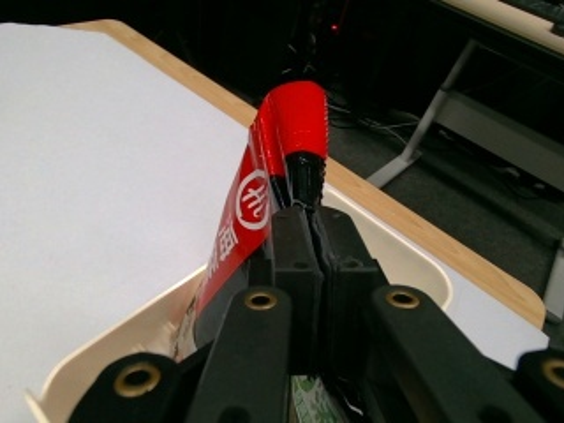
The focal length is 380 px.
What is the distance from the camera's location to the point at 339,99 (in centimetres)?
207.2

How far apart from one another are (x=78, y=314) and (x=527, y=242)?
1.816m

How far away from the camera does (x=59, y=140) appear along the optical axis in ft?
1.319

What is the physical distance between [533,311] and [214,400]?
1.568ft

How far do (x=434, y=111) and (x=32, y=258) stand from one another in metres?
1.592

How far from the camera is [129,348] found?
25.1cm

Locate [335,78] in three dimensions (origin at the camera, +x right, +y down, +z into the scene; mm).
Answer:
(295, -732, 2108)

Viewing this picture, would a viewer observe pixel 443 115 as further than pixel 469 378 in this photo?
Yes

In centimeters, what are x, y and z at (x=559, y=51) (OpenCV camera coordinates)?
(63.2, -36.4, 87.8)

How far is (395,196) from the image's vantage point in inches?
63.60

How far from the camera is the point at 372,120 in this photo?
1952 mm

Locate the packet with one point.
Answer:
[268, 189]

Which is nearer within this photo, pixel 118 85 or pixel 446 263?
pixel 446 263

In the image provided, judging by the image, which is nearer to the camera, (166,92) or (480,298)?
(480,298)

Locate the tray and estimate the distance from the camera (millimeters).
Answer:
[408,256], 303 millimeters

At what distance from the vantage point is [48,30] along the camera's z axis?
549 mm

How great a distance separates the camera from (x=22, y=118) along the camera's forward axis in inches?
16.11

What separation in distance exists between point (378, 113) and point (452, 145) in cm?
43.1

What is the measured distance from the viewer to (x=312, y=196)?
119mm
